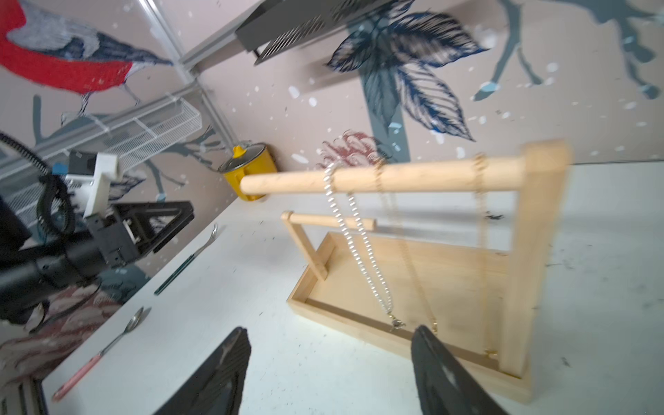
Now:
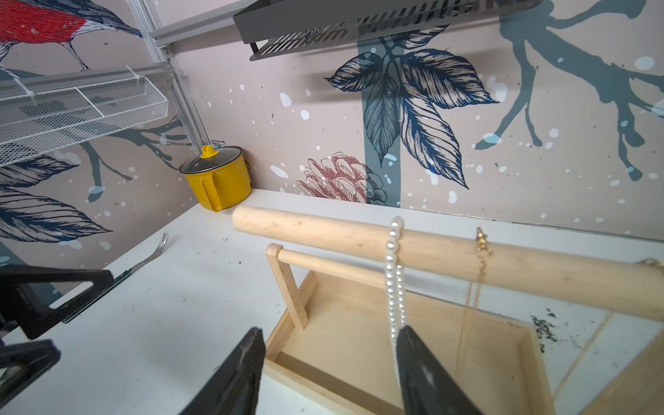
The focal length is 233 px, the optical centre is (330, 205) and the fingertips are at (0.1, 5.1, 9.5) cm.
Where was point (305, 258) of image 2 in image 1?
[310, 217]
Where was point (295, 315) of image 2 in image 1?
[315, 269]
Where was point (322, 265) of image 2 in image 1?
[323, 220]
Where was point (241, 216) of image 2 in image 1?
[244, 182]
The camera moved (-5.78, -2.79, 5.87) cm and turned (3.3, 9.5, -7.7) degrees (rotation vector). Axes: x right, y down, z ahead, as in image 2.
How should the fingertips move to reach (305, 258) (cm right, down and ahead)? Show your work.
Same point in image 1: (310, 217)
Lens distortion: small
Corrected for the turn = (310, 217) rotated by (-3.3, -9.5, 7.7) degrees = (268, 226)
Shift in x = 268 - 305 = -37 px
Pixels from centre = 268 - 330 = -62 px
Depth = (focal length * move right - pixels from centre * move ahead) / shift = (233 * (-5.78) - (-62) * 5.87) / (-37) = (-1346.74 - (-363.94)) / (-37) = -982.8 / (-37) = 26.6 cm
Right of the camera: about -2.8 cm
Down from the camera: about 5.7 cm
Offset = (right, down, depth) - fingertips = (-2.8, 5.7, 26.6) - (0.1, 5.1, 9.5) = (-2.9, 0.6, 17.1) cm
Would the fingertips close on that exact spot? no
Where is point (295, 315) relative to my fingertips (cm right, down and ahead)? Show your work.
Same point in image 1: (315, 269)
Lens distortion: small, but non-square pixels can throw off triangulation
Estimated depth: about 33.4 cm
Right of the camera: about -5.0 cm
Down from the camera: about 14.7 cm
Offset = (right, down, depth) - fingertips = (-5.0, 14.7, 33.4) - (0.1, 5.1, 9.5) = (-5.1, 9.6, 23.9) cm
Would the fingertips close on that exact spot? no
